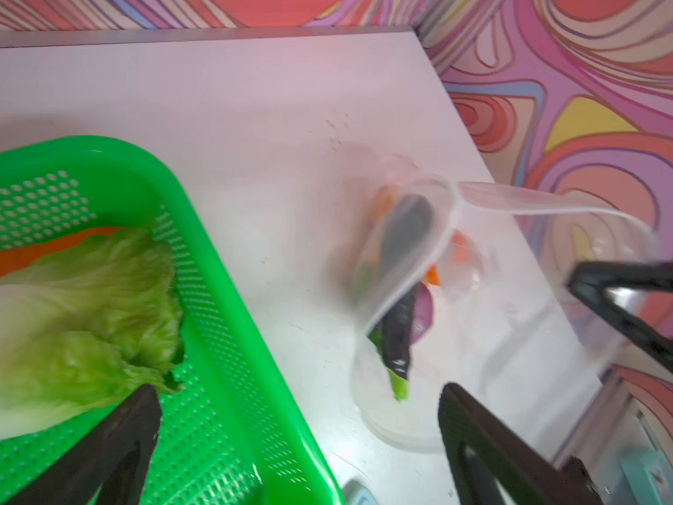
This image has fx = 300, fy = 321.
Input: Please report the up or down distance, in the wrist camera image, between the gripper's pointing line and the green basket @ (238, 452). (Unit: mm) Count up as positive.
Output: -218
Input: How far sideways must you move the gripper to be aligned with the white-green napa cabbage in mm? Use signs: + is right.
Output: -156
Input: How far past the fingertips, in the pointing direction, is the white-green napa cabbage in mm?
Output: 73
